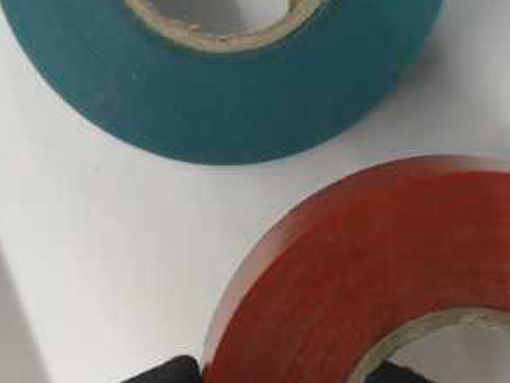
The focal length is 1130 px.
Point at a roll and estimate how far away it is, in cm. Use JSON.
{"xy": [183, 91], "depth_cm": 17.8}
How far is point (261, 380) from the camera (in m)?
0.14
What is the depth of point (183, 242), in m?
0.20
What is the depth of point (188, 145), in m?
0.18
